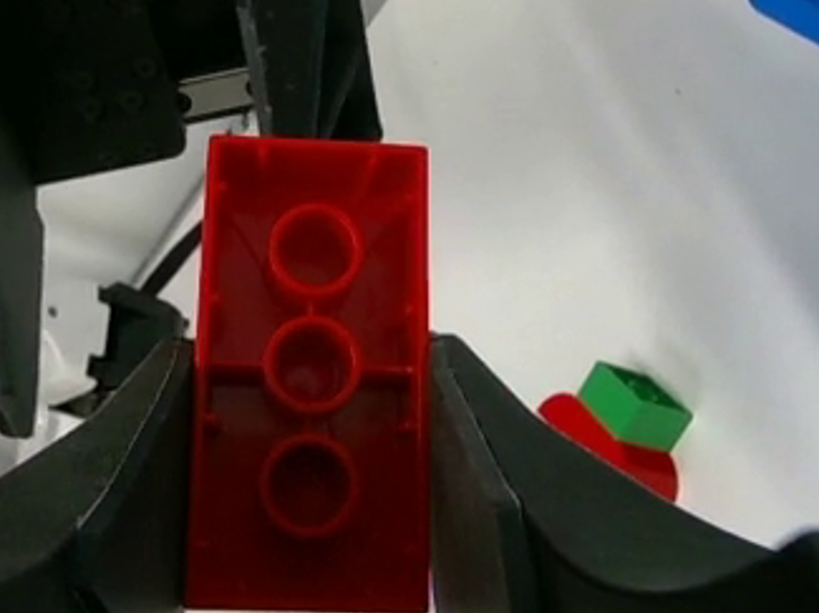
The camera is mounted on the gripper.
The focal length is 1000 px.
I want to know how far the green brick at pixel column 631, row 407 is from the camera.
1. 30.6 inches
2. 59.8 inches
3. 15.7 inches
3. 15.7 inches

